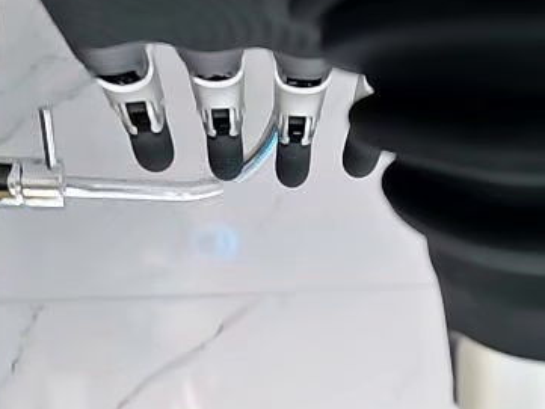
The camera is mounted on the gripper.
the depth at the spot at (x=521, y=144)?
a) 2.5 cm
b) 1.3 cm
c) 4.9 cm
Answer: c
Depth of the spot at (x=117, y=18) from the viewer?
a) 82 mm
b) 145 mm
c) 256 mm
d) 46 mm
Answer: a
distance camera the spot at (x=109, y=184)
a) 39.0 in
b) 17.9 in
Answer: b
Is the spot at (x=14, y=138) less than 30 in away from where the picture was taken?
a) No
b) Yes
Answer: b
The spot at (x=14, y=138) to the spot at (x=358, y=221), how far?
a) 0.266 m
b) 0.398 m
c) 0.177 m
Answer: b
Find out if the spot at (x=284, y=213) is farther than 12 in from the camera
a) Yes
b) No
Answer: a
